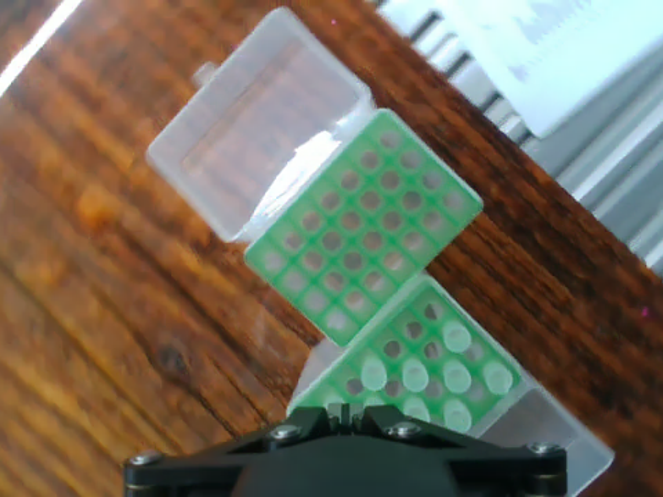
[request] Guess how far the surface at column 557, row 413 is from the lens. Answer in cm.
[reply] 42 centimetres
[request] how far the surface at column 557, row 413 from the surface at column 105, row 53
Answer in cm.
[reply] 44 centimetres
[request] Which has the larger depth value, the surface at column 283, row 249 or the surface at column 42, row 80?
[reply] the surface at column 42, row 80
[request] From where the camera stands, is the surface at column 392, row 159 or the surface at column 105, row 53 closer?
[reply] the surface at column 392, row 159
[request] please estimate depth for the surface at column 497, row 94
Answer in cm.
[reply] 49 centimetres
[request] What's the camera's distance to the surface at column 417, row 124? Answer in cm.
[reply] 49 centimetres
[request] How far is it from the surface at column 417, row 124 over to the surface at column 283, row 249? Answer in cm.
[reply] 18 centimetres
